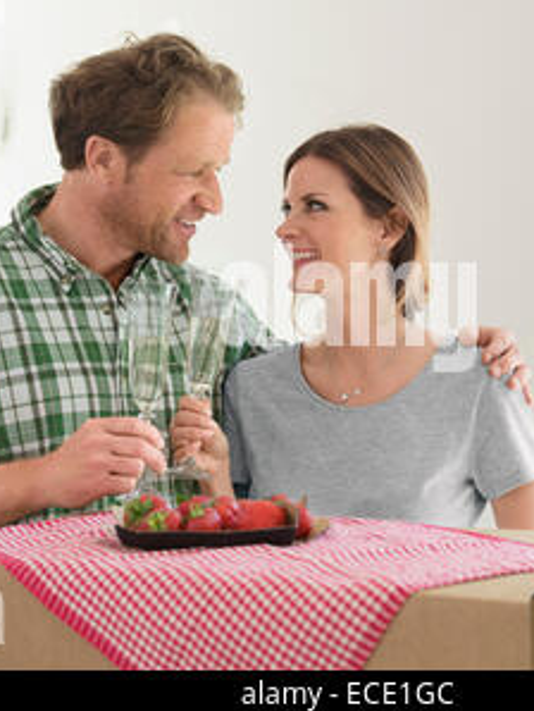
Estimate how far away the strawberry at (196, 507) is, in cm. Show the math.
Opposite edges: (180, 513), (212, 501)
Actual size ≈ 2.7 cm
Size in the image = √((212 - 180)² + (513 - 501)²) = 34 px
Focal length ≈ 1190 px
Depth = focal length · actual size / size in the image = 1190 · 2.7 / 34 = 94.5 cm
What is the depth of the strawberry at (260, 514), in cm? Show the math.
Opposite edges: (236, 513), (288, 513)
Actual size ≈ 4.1 cm
Size in the image = 288 - 236 = 52 px
Depth = focal length · actual size / size in the image = 1190 · 4.1 / 52 = 93.8 cm
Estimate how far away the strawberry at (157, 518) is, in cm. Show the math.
Opposite edges: (132, 525), (181, 523)
Actual size ≈ 3.8 cm
Size in the image = √((181 - 132)² + (525 - 523)²) = 49 px
Depth = focal length · actual size / size in the image = 1190 · 3.8 / 49 = 92.3 cm
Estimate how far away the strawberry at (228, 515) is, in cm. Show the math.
Opposite edges: (226, 496), (226, 530)
Actual size ≈ 2.7 cm
Size in the image = 530 - 496 = 34 px
Depth = focal length · actual size / size in the image = 1190 · 2.7 / 34 = 94.5 cm
